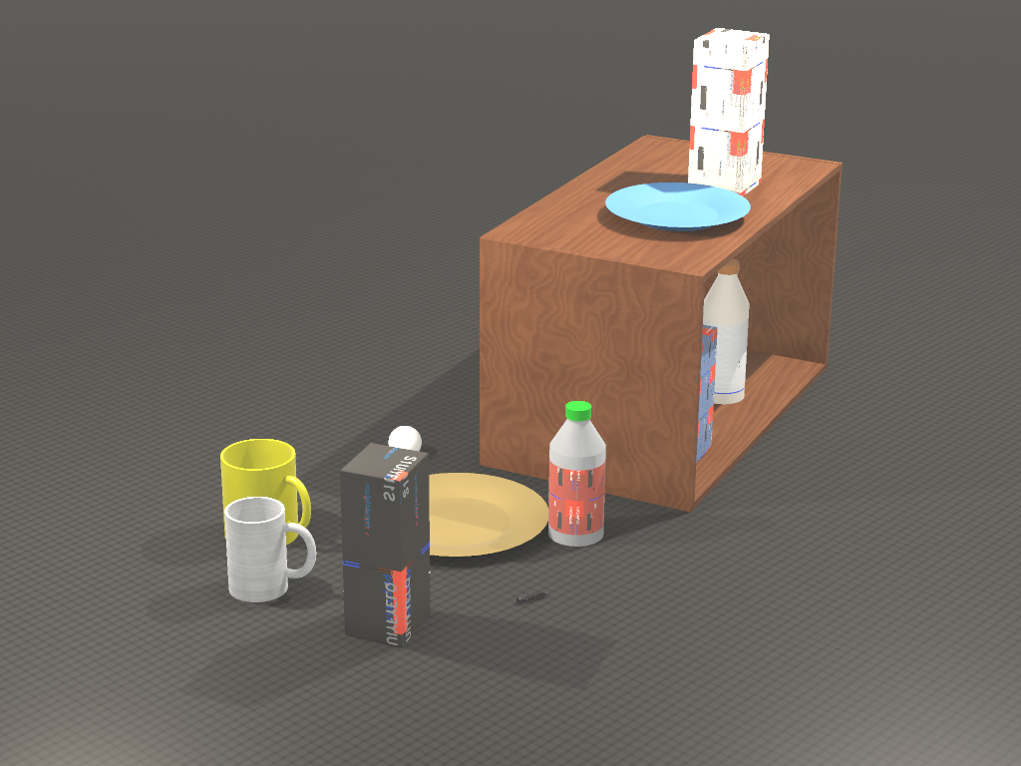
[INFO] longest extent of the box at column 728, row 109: 20 cm
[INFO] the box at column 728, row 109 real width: 10 cm
